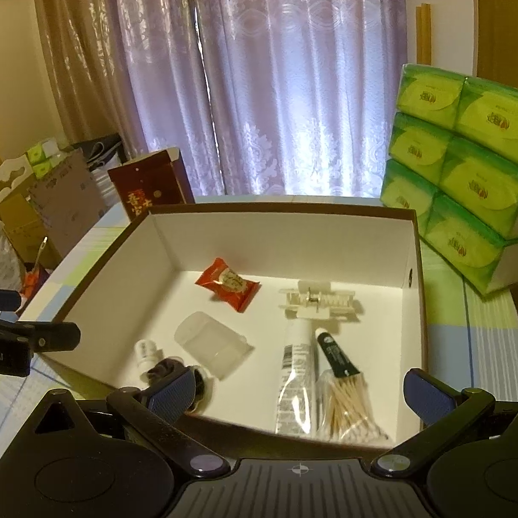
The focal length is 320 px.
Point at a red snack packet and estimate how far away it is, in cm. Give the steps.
Pixel: (232, 288)
Endpoints: (206, 269), (250, 298)
Apparent size = √((250 − 206)² + (298 − 269)²) = 53 px
Actual size ≈ 7.0 cm
Distance = focal length × actual size ÷ apparent size = 320 × 7.0 ÷ 53 = 42.3 cm
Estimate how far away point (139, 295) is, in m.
0.389
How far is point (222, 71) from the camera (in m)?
1.090
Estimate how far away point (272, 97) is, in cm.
118.1
